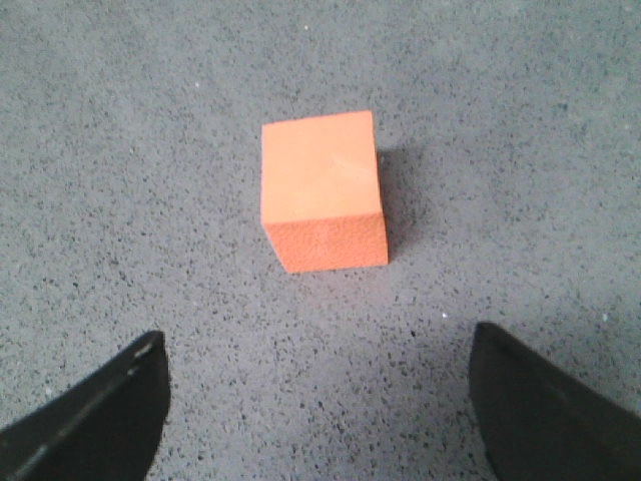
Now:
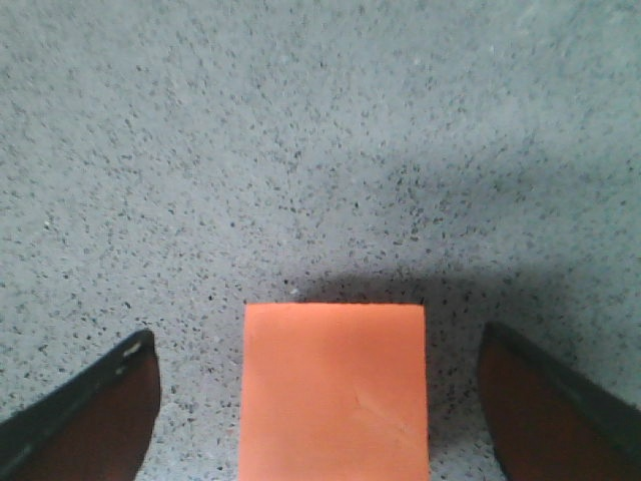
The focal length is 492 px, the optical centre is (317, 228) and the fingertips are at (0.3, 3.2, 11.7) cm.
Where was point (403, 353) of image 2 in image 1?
[359, 135]
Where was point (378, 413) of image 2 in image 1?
[345, 165]
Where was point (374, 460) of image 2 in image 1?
[344, 187]
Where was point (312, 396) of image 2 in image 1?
[305, 162]
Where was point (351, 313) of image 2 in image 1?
[326, 120]
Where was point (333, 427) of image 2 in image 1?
[318, 175]
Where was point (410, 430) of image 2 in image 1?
[365, 170]
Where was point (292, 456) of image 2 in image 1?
[294, 192]
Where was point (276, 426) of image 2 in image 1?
[283, 179]
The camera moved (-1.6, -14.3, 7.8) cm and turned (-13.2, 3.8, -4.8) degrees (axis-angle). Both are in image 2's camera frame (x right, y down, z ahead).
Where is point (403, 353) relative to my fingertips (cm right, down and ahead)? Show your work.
In image 1: (359, 135)
Lens distortion: small
Corrected for the turn = (359, 135) rotated by (13.2, -3.8, 4.8) degrees = (341, 14)
Disparity in y = 14 − 353 = -339 px
Pixels from centre = 14 − 228 = -214 px
Depth = (focal length × move down − pixels from centre × move ahead) / disparity = (492 × (-14.3) − (-214) × 7.8) / (-339) = (-7035.6 − (-1669.2)) / (-339) = -5366.4 / (-339) = 15.8 cm
Right of the camera = (x − centre x) × depth / focal length = (403 − 317) × 15.8 / 492 = 2.8 cm
Down from the camera = (y − centre y) × depth / focal length = (353 − 228) × 15.8 / 492 = 4.0 cm
From the fingertips = (right, down, depth) − fingertips = (2.8, 4.0, 15.8) − (0.3, 3.2, 11.7) = (2.5, 0.8, 4.1) cm
Is that point where the fingertips would close? no
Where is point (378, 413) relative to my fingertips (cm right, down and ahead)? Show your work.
In image 1: (345, 165)
Lens distortion: small
Corrected for the turn = (345, 165) rotated by (13.2, -3.8, 4.8) degrees = (323, 46)
Disparity in y = 46 − 413 = -367 px
Pixels from centre = 46 − 228 = -182 px
Depth = (focal length × move down − pixels from centre × move ahead) / disparity = (492 × (-14.3) − (-182) × 7.8) / (-367) = (-7035.6 − (-1419.6)) / (-367) = -5616 / (-367) = 15.3 cm
Right of the camera = (x − centre x) × depth / focal length = (378 − 317) × 15.3 / 492 = 1.9 cm
Down from the camera = (y − centre y) × depth / focal length = (413 − 228) × 15.3 / 492 = 5.8 cm
From the fingertips = (right, down, depth) − fingertips = (1.9, 5.8, 15.3) − (0.3, 3.2, 11.7) = (1.6, 2.6, 3.6) cm
Is that point where the fingertips would close? no
